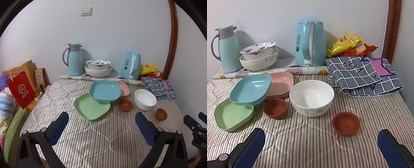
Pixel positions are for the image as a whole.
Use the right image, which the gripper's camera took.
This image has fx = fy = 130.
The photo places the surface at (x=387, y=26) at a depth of 592 mm.
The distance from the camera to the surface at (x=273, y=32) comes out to 640 mm.
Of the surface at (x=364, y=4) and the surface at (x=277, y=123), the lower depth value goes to the surface at (x=277, y=123).
